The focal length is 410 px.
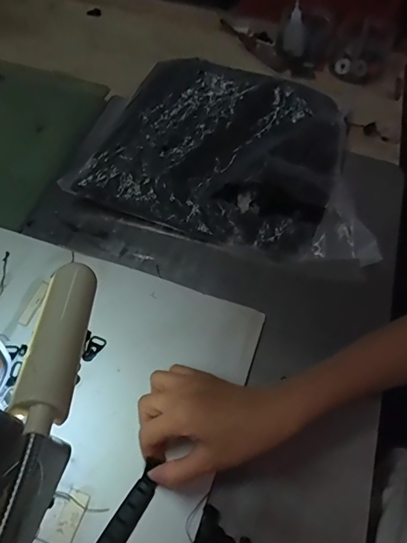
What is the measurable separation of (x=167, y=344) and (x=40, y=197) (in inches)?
9.26

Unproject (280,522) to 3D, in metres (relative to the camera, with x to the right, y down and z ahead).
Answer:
(0.065, 0.211, 0.344)

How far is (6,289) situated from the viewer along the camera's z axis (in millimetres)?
418

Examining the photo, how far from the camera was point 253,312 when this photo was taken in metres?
0.406

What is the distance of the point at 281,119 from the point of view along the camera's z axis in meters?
0.497

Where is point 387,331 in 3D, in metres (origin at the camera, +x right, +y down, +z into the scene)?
(0.168, 0.055, 0.372)

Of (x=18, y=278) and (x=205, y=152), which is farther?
(x=205, y=152)

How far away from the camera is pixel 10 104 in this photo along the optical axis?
547 mm

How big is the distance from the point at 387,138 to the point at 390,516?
1.504 feet

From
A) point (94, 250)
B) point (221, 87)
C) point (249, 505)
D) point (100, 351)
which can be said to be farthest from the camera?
point (221, 87)

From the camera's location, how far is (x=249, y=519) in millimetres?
342

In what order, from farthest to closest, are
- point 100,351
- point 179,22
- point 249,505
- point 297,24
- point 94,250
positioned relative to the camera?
point 179,22 → point 297,24 → point 94,250 → point 100,351 → point 249,505

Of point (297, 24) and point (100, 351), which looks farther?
point (297, 24)

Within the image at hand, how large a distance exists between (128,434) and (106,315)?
0.381 ft

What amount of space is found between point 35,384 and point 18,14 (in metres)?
0.706

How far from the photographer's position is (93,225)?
1.516ft

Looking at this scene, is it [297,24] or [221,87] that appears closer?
[221,87]

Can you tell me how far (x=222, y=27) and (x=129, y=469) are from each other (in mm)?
652

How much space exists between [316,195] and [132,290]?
218mm

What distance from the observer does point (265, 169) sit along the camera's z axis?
0.432 m

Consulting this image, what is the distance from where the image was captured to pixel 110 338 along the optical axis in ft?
1.312

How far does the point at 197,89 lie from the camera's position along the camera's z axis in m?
0.506

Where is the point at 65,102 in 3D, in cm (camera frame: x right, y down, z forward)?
(-18.5, -22.7, 54.7)
